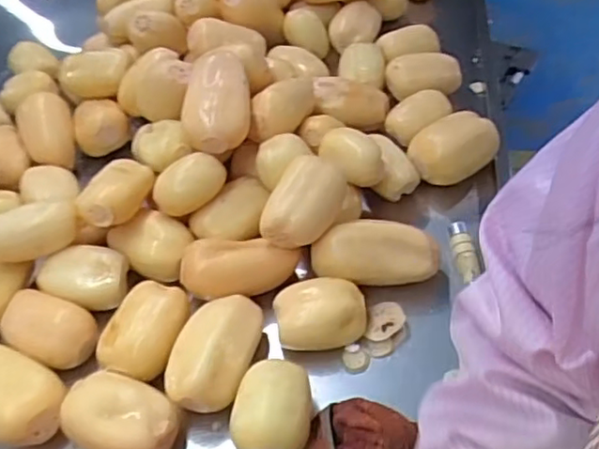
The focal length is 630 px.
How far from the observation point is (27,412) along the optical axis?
0.616 metres

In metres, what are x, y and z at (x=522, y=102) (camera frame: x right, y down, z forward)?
(0.726, -0.396, 2.059)

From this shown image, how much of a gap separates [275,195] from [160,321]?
18.4cm

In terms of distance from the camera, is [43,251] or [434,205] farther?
[434,205]

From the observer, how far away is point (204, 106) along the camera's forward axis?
75.6cm

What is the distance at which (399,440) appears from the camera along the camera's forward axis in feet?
1.863

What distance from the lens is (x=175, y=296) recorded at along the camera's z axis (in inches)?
27.39

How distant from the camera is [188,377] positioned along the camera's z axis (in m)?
0.625

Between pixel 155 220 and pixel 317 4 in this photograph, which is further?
pixel 317 4

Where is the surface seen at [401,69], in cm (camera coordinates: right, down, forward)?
(15.2, -23.2, 94.5)

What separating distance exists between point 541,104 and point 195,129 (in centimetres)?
164.5

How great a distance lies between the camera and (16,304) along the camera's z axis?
0.695m

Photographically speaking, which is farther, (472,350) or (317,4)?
(317,4)

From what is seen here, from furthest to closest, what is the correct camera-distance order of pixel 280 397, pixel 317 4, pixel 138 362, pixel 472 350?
pixel 317 4 > pixel 138 362 > pixel 280 397 > pixel 472 350

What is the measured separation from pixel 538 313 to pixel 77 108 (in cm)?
78.6

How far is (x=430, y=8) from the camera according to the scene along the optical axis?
117.5 cm

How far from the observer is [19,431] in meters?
0.613

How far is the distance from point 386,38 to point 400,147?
218 mm

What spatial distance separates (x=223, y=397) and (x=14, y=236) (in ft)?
1.009

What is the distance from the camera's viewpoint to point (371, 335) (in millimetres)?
696

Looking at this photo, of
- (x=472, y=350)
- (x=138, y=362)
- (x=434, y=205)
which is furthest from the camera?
(x=434, y=205)

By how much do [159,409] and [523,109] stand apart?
176.7cm

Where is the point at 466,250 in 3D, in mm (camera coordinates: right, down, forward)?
(193, 30, 733)
